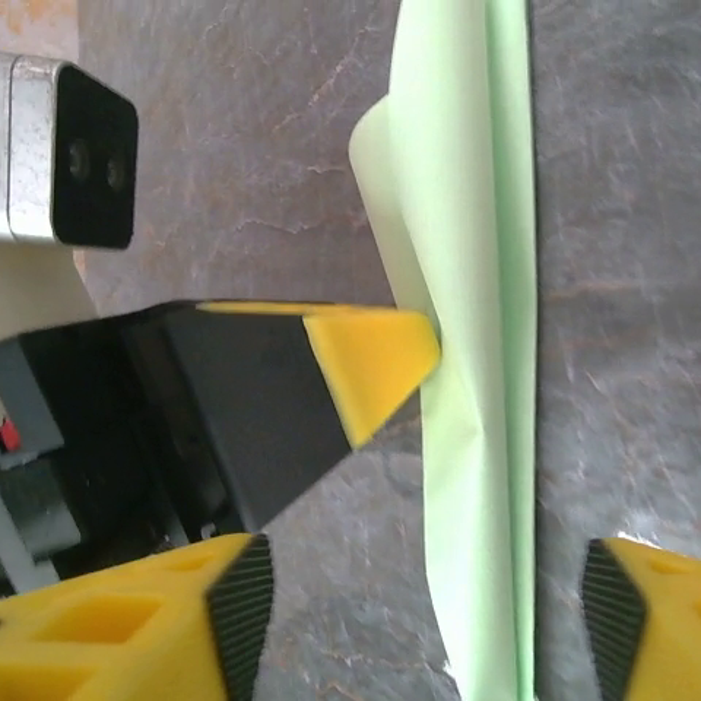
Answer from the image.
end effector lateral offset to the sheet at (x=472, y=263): 1.1 cm right.
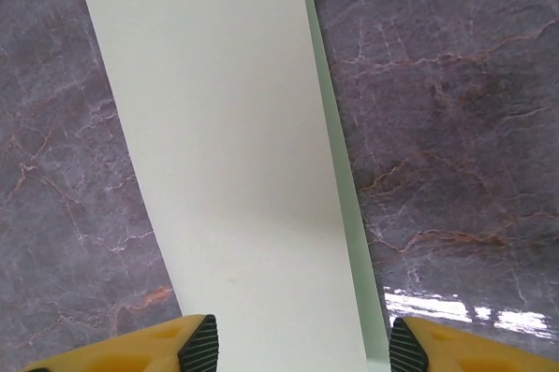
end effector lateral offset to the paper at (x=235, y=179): 2.7 cm left.
